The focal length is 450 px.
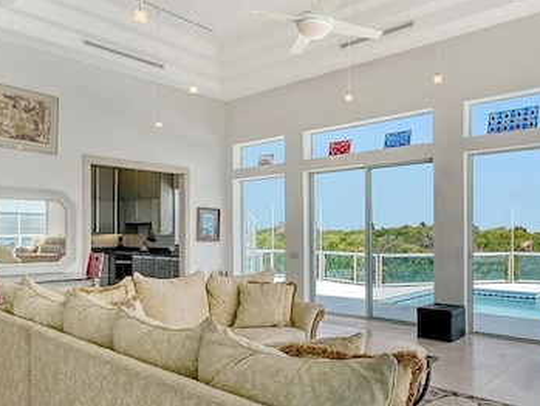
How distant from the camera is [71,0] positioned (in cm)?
623

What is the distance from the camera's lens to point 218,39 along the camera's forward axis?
7370 millimetres

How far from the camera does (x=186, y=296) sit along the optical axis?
13.3 ft

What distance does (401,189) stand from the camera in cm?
631

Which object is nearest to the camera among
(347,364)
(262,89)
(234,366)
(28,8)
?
(347,364)

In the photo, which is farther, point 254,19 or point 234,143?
point 234,143

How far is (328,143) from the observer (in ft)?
23.8

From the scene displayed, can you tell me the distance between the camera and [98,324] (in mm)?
2235

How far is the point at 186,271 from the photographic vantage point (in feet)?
26.1

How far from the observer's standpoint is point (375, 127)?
6634 millimetres

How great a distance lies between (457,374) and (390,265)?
8.79 feet

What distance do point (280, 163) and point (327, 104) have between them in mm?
1311

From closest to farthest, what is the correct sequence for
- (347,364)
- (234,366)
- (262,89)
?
(347,364)
(234,366)
(262,89)

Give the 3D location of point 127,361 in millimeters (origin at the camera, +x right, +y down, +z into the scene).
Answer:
(-538, 618, 1823)

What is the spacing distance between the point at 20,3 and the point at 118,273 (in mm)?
5307

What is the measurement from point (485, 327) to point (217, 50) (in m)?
5.85

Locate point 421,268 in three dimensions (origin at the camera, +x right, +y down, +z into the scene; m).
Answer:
(2.13, 0.92, 6.06)

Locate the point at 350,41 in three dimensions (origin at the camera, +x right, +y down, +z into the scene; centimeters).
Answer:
(112, -217, 616)

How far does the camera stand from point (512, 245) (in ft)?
16.7

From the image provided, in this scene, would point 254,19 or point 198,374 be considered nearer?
point 198,374

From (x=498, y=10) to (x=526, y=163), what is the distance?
1751mm

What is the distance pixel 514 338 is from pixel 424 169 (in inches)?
96.3

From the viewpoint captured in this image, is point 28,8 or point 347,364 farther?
point 28,8
